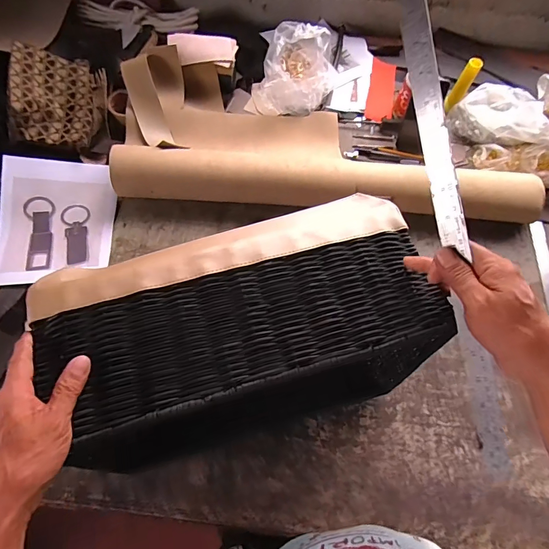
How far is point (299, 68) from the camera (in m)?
0.841
